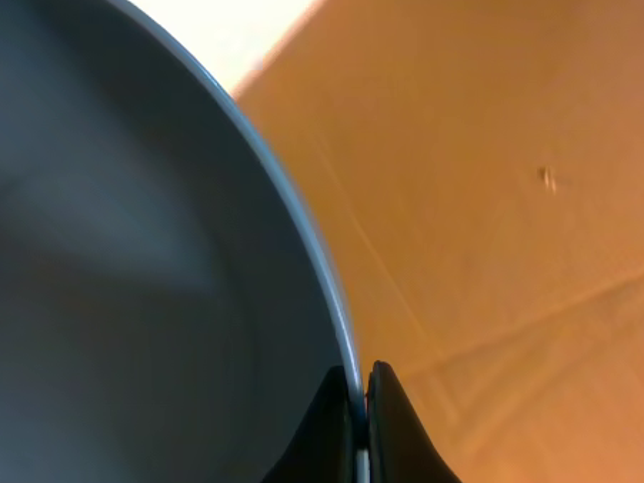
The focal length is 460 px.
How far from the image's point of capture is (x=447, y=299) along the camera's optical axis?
0.478 m

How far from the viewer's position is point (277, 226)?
4.72 inches

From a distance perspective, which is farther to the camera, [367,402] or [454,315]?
[454,315]

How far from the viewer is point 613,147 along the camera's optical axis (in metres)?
0.373

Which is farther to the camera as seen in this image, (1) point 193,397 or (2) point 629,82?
(2) point 629,82

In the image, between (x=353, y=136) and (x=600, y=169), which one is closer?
(x=600, y=169)

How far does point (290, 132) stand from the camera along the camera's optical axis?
0.553 metres

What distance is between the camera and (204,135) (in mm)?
124

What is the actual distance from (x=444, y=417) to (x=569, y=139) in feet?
1.028

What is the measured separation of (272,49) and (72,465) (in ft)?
1.570

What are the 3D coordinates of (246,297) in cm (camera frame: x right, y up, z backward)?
(-2.1, -1.6, -13.2)

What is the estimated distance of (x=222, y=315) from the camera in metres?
0.137

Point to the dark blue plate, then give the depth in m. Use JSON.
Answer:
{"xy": [84, 265], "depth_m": 0.148}

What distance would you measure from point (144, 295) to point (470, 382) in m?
0.415

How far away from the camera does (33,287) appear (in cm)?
15.5

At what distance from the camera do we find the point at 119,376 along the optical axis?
15.1 centimetres

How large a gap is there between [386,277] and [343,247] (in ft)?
0.204

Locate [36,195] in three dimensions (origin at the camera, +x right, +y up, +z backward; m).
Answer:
(-0.088, 0.014, -0.148)
